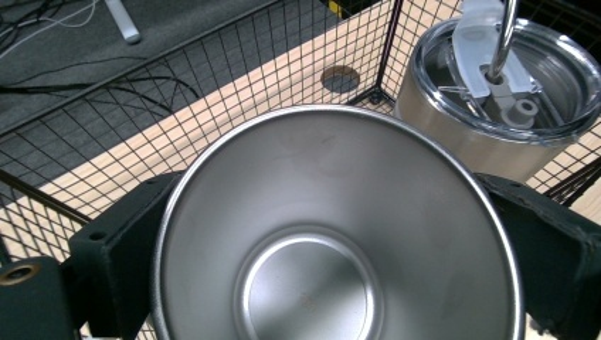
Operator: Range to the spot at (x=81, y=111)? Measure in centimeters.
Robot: Approximately 111.9 centimeters.
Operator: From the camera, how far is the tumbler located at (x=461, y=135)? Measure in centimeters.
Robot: Approximately 13.7 centimeters.
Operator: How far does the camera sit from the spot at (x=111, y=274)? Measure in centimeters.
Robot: Approximately 5.9 centimeters.
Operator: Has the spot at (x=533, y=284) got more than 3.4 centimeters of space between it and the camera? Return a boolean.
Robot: True
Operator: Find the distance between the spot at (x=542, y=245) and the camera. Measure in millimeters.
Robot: Approximately 67 millimeters.
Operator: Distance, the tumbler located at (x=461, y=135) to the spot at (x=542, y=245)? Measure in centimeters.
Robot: Approximately 8.0 centimeters.
